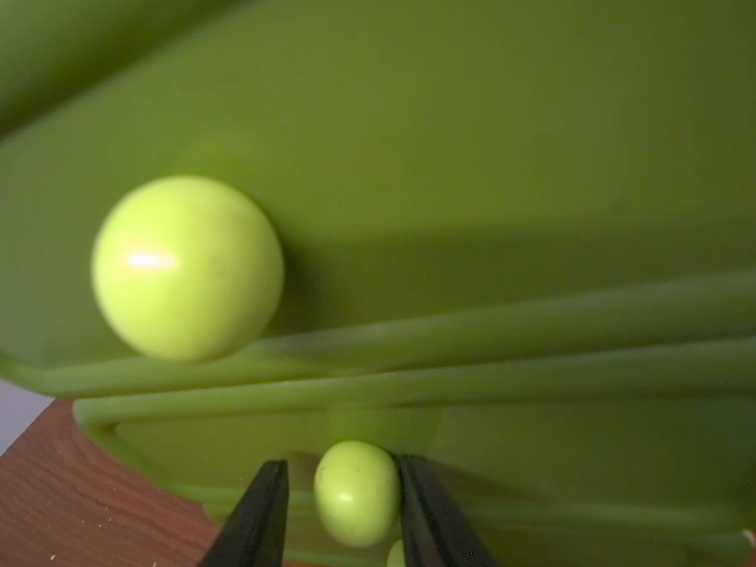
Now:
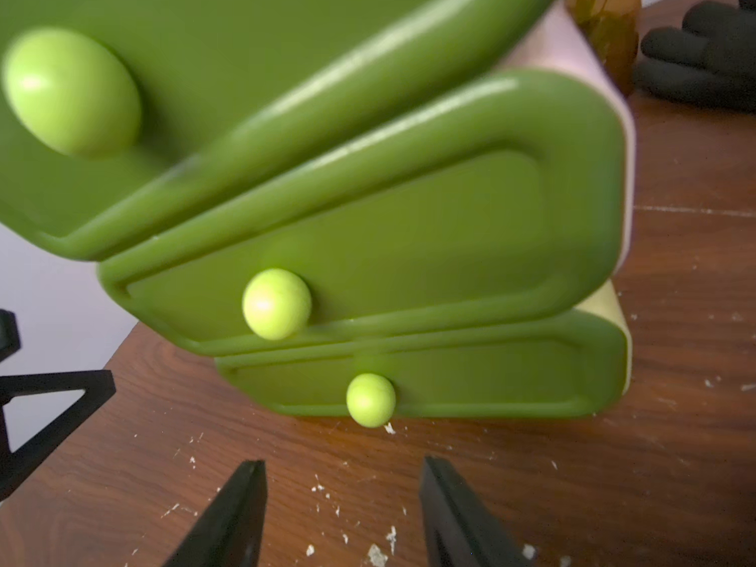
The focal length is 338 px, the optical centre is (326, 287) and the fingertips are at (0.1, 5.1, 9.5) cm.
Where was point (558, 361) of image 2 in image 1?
[672, 561]
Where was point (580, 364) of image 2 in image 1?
[694, 566]
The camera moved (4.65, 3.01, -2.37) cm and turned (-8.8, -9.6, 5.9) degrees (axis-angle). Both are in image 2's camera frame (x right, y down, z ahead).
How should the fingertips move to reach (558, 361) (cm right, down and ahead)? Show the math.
In image 1: (672, 561)
Lens distortion: small
With the camera's turn undone = (672, 561) rotated by (8.8, 9.6, -5.9) degrees = (791, 489)
Parallax in x = 791 − 558 = 233 px
Pixels from centre = 791 − 326 = 465 px
Depth = (focal length × move right − pixels from centre × move ahead) ÷ parallax = (338 × 4.65 − 465 × (-2.37)) ÷ 233 = (1571.7 − (-1102.05)) ÷ 233 = 2673.75 ÷ 233 = 11.5 cm
Right of the camera ≈ 7.9 cm
Down from the camera ≈ 2.3 cm
Offset = (right, down, depth) − fingertips = (7.9, 2.3, 11.5) − (0.1, 5.1, 9.5) = (7.8, -2.8, 2.0) cm
Between the fingers? no
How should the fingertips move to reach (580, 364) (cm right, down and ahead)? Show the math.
In image 1: (694, 566)
Lens distortion: small
With the camera's turn undone = (694, 566) rotated by (8.8, 9.6, -5.9) degrees = (820, 494)
Parallax in x = 820 − 580 = 240 px
Pixels from centre = 820 − 326 = 494 px
Depth = (focal length × move right − pixels from centre × move ahead) ÷ parallax = (338 × 4.65 − 494 × (-2.37)) ÷ 240 = (1571.7 − (-1170.78)) ÷ 240 = 2742.48 ÷ 240 = 11.4 cm
Right of the camera ≈ 8.6 cm
Down from the camera ≈ 2.4 cm
Offset = (right, down, depth) − fingertips = (8.6, 2.4, 11.4) − (0.1, 5.1, 9.5) = (8.5, -2.7, 1.9) cm
Between the fingers? no
